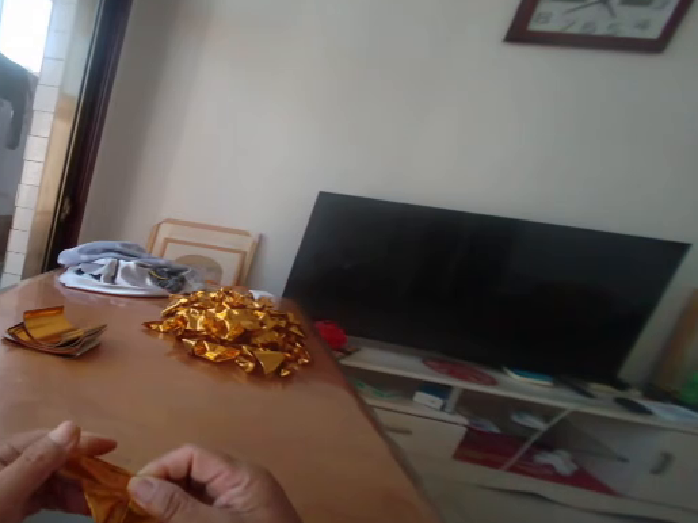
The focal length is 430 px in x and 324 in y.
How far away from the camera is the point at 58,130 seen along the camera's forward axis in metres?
1.464

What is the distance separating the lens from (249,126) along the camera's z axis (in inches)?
68.34

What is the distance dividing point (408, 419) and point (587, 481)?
0.837 m

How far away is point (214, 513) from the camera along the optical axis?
0.248 metres

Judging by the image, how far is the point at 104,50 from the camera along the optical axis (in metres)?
1.365

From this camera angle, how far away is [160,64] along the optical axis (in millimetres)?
1667

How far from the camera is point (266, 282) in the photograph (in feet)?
6.257

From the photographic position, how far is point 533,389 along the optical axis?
2.105 m

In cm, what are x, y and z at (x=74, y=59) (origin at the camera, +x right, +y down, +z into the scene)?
(-95.4, -102.6, 136.6)

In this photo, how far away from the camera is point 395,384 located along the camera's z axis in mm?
1933

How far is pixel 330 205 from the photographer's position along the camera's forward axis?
230.03 inches

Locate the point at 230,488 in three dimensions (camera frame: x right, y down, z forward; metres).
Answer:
(-0.069, 0.187, 0.268)

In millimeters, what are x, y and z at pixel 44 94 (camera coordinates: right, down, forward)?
(-1154, -924, 1439)
